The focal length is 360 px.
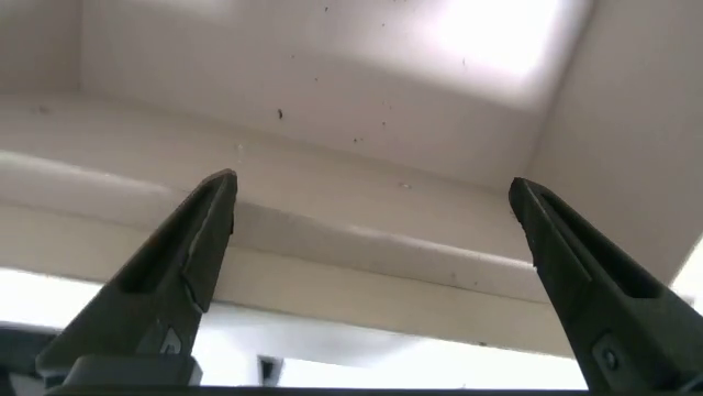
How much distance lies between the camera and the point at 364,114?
10.32 inches

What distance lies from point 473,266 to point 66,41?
0.27 m

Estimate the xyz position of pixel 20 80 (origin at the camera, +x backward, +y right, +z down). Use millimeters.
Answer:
(-194, -178, -63)

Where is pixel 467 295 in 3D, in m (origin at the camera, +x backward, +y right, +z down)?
(-0.166, 0.055, 0.045)

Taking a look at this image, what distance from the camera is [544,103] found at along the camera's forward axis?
26.9cm

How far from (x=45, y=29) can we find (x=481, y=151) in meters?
0.29

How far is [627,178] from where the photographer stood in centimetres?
19.9

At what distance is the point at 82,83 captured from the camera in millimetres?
238

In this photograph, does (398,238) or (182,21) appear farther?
(182,21)

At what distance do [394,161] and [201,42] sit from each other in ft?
0.51

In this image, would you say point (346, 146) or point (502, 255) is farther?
point (346, 146)

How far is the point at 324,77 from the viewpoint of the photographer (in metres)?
0.25

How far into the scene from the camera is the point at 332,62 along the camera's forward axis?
247mm

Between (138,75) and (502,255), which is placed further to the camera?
(138,75)

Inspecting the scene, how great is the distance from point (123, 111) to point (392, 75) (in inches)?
6.89

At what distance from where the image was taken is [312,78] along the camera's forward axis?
25.0cm

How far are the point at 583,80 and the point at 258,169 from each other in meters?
0.23

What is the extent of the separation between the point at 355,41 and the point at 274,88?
64 millimetres

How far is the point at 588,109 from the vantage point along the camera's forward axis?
236 millimetres

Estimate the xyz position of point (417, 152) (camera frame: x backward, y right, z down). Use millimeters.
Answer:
(-275, 53, -34)

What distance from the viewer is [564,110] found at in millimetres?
257
